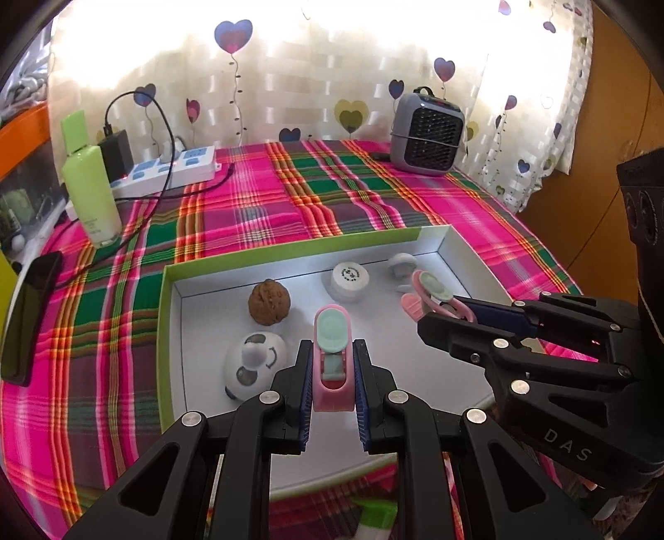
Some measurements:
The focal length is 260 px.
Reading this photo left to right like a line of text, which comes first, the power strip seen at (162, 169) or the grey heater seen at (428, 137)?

The power strip

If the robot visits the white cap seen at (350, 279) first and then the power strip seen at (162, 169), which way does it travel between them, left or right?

Left

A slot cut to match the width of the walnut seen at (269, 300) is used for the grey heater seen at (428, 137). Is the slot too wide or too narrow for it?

Too narrow

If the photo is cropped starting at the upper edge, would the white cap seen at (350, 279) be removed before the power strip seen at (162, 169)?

No

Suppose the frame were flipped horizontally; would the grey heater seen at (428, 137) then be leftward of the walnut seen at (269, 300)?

Yes

